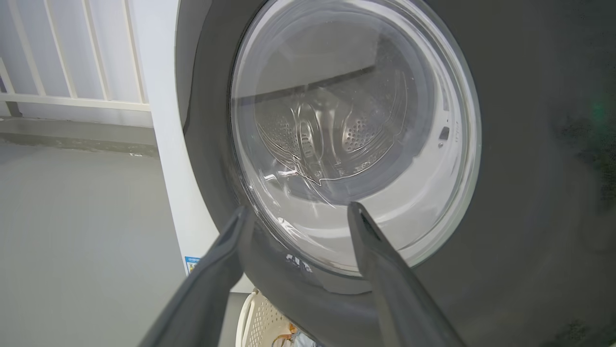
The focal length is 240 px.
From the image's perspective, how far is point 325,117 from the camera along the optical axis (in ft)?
1.359

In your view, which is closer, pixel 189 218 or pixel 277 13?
pixel 277 13

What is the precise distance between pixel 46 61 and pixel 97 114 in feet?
1.021

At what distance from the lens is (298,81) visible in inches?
14.90

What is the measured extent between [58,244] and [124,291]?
29.8 centimetres

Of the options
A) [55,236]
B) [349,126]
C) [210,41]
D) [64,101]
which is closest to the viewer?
[210,41]

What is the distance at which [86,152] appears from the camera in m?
1.143

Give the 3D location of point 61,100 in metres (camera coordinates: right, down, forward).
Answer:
(-1.234, -0.353, 1.153)

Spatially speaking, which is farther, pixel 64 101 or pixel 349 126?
pixel 64 101

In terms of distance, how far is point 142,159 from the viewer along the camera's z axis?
1.124 metres

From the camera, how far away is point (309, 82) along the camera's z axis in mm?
382

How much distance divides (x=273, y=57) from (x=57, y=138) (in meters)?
1.387

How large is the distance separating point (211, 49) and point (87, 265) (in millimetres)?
669

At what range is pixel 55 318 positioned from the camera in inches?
18.88

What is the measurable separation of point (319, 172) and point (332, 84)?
162 mm

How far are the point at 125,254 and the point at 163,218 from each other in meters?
0.162

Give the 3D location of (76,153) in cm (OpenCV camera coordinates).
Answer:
(-110.8, -7.8, 112.2)

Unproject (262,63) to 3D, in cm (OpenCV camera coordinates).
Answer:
(-6.4, -15.9, 35.6)

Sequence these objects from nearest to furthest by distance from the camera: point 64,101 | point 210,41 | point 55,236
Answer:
point 210,41
point 55,236
point 64,101

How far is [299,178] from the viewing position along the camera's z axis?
1.500 ft

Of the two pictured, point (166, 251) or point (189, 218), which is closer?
point (189, 218)

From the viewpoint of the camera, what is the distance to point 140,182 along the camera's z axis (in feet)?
3.146

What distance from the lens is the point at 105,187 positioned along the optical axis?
0.909m
